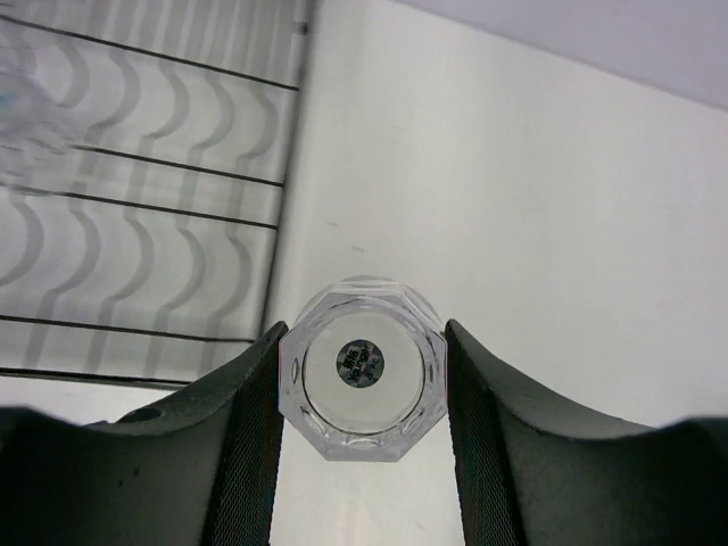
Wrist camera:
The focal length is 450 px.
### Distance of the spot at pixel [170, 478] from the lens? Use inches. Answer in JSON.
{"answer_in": 2.3}

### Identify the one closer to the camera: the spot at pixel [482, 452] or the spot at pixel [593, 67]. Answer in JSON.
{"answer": "spot at pixel [482, 452]"}

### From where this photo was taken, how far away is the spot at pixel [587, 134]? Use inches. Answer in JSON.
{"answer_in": 19.5}

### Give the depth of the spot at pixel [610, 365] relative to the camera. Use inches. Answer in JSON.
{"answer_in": 17.4}

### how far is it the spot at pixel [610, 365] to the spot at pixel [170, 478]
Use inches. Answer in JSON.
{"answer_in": 18.6}

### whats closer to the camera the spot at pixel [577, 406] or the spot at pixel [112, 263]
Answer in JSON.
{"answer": "spot at pixel [577, 406]"}

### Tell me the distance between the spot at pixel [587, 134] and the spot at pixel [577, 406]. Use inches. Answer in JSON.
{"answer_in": 19.7}

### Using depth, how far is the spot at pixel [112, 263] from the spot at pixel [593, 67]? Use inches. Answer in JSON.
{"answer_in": 21.5}

